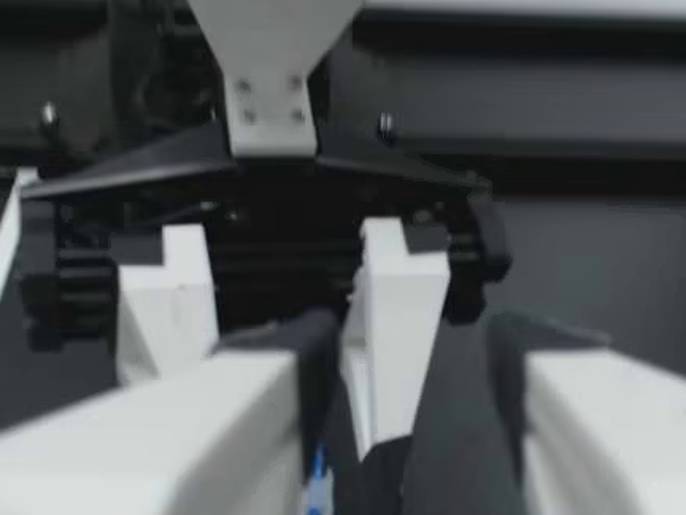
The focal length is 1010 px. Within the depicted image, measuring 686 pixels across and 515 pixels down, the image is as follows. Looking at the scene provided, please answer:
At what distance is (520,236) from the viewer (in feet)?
1.833

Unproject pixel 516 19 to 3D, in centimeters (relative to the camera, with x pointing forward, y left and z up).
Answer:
(70.6, -12.1, 16.6)

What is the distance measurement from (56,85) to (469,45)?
0.919 ft

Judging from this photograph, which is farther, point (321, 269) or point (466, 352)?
point (466, 352)

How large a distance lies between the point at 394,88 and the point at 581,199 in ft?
0.495

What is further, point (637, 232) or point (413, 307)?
point (637, 232)

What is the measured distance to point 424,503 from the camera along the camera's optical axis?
1.266 feet

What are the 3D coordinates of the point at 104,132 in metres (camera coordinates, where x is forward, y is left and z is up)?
(0.579, 0.134, 0.070)

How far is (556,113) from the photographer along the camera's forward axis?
65.4 centimetres

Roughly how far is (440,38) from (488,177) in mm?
155

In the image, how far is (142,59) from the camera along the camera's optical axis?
21.67 inches

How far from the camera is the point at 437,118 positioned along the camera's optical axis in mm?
642

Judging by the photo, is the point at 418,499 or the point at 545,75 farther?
the point at 545,75

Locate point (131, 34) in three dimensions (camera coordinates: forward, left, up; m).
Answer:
(0.555, 0.114, 0.120)

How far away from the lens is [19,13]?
687mm

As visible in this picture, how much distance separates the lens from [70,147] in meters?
0.569

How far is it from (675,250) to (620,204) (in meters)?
0.046

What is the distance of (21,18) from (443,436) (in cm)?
44.2

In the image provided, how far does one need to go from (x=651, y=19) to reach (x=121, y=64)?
382 mm

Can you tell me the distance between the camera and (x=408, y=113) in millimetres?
644

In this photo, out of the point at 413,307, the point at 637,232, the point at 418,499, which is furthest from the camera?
the point at 637,232

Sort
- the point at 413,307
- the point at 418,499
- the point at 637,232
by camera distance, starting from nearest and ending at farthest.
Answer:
the point at 413,307 < the point at 418,499 < the point at 637,232

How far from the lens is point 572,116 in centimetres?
65.3
